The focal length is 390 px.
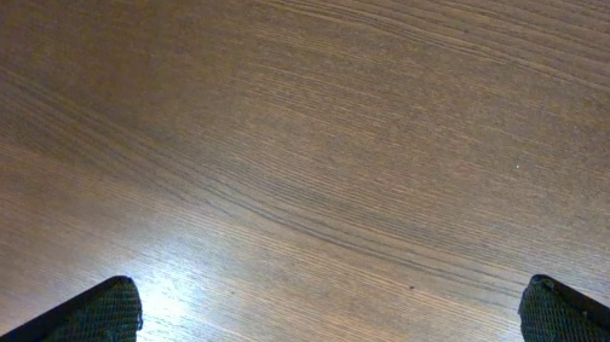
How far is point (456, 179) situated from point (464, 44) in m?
0.10

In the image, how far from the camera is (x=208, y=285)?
0.35 m

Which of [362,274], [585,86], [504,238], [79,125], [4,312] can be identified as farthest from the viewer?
[4,312]

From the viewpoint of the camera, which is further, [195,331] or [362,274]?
[195,331]

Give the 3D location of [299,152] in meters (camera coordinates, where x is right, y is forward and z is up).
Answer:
(-0.004, 0.307, 0.014)

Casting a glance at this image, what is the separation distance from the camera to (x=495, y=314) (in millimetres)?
288

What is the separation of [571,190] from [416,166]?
108 millimetres

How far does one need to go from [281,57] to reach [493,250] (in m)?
0.21

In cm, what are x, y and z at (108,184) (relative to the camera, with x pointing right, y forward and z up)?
(-17.0, 35.6, -1.1)

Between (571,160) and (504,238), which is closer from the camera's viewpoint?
(571,160)

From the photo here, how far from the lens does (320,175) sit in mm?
305

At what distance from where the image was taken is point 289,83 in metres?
0.30

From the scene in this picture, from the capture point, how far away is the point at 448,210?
28.4cm

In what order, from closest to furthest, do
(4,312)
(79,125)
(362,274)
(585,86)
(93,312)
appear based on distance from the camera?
(93,312)
(585,86)
(362,274)
(79,125)
(4,312)

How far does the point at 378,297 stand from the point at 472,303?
7.1cm

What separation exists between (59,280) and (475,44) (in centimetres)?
41.5

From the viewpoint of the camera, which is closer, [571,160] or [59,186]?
[571,160]

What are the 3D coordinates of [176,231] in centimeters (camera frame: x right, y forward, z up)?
(-10.9, 34.6, -5.1)

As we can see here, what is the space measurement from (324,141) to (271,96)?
5.5 cm

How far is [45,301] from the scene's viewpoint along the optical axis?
396 mm

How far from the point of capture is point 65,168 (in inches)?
14.35

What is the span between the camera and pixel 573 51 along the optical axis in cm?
24.6

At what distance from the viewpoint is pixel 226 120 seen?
12.50 inches
